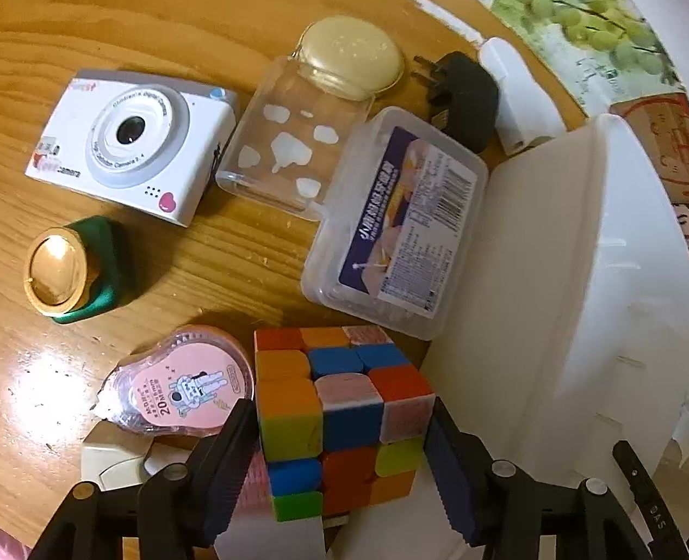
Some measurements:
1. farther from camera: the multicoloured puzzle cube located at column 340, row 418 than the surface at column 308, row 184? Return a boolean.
False
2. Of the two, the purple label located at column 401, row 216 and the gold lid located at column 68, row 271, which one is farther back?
The purple label.
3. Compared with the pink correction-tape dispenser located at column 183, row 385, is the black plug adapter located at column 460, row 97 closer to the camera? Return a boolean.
False
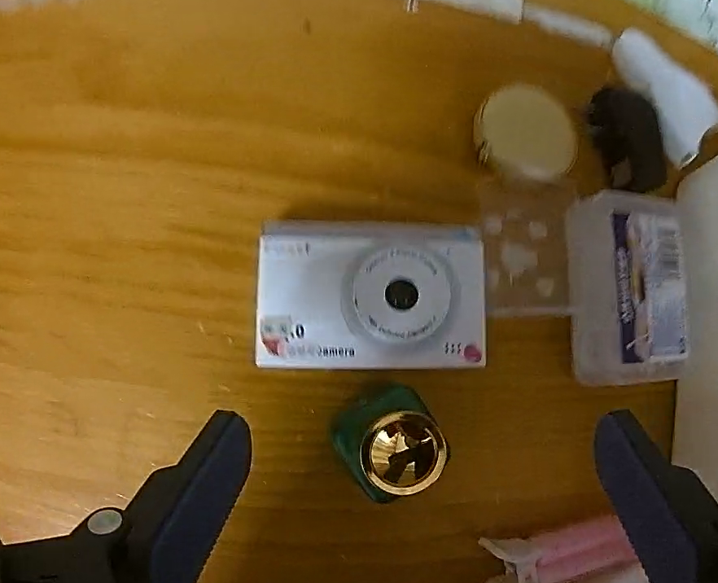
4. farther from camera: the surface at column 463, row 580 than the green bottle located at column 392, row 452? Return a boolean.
True
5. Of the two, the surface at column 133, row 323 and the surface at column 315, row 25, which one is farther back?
The surface at column 315, row 25.
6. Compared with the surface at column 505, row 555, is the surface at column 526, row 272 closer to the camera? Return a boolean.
False
